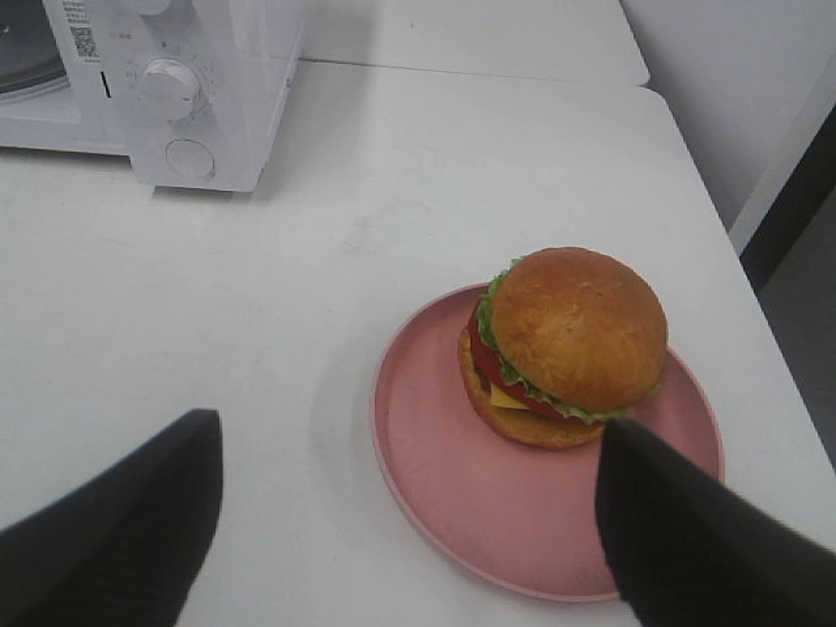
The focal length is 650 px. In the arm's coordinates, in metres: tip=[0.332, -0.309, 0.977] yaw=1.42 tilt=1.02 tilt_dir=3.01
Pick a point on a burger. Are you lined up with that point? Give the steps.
Burger: pixel (575, 342)
Going straight down, the gripper lands: below the picture
Error right in the picture ≈ 0.079 m
Error up in the picture ≈ 0.128 m
Picture right, in the arm's axes = (cos(yaw), sin(yaw)) = (cos(1.42), sin(1.42)) = (0.150, 0.989)
Picture up, in the arm's axes = (-sin(yaw), cos(yaw)) = (-0.989, 0.150)
Move = error right * picture right + error up * picture up = 0.079 * (0.150, 0.989) + 0.128 * (-0.989, 0.150) = (-0.115, 0.097) m
Goal = tip + move = (0.332, -0.309) + (-0.115, 0.097) = (0.217, -0.212) m
Length of the move = sqrt((-0.115)^2 + 0.097^2) = 0.150 m
Lined up (within 0.02 m)? 0.150 >= 0.02, so no
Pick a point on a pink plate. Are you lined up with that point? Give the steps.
Pink plate: pixel (444, 457)
Going straight down, the gripper lands: below the picture
Error right in the picture ≈ 0.015 m
Error up in the picture ≈ 0.100 m
Picture right, in the arm's axes = (cos(yaw), sin(yaw)) = (cos(1.42), sin(1.42)) = (0.150, 0.989)
Picture up, in the arm's axes = (-sin(yaw), cos(yaw)) = (-0.989, 0.150)
Move = error right * picture right + error up * picture up = 0.015 * (0.150, 0.989) + 0.100 * (-0.989, 0.150) = (-0.097, 0.030) m
Goal = tip + move = (0.332, -0.309) + (-0.097, 0.030) = (0.235, -0.279) m
Length of the move = sqrt((-0.097)^2 + 0.030^2) = 0.102 m
Lined up (within 0.02 m)? 0.102 >= 0.02, so no
